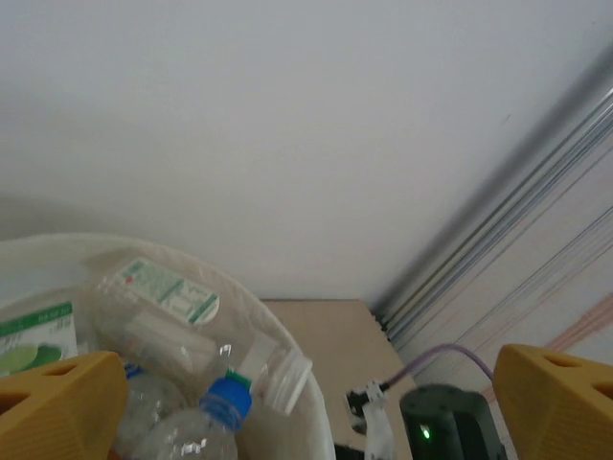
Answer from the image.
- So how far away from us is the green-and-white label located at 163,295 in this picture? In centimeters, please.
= 25.8
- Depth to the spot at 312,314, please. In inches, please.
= 32.1
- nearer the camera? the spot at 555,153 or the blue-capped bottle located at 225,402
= blue-capped bottle located at 225,402
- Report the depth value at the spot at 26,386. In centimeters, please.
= 7.4
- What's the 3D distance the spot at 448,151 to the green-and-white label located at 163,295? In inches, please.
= 23.7
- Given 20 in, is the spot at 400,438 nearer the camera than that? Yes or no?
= no
